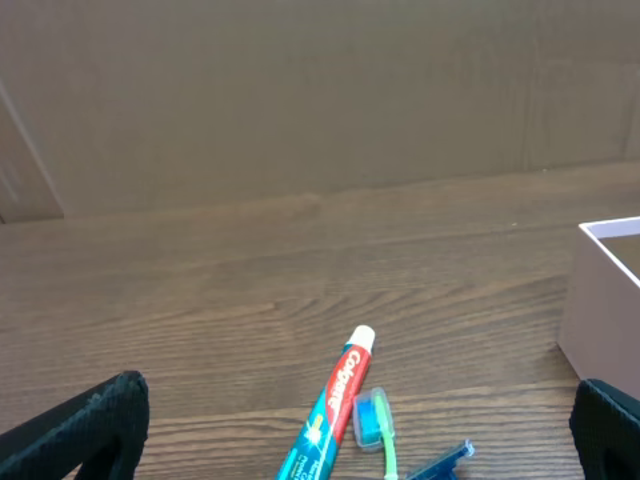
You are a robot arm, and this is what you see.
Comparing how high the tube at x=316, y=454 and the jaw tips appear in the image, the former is lower.
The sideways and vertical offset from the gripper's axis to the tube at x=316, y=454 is 27 mm to the left and 149 mm down.
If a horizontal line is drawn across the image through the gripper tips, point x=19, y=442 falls below it.
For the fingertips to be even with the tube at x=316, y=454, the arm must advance 100 mm.
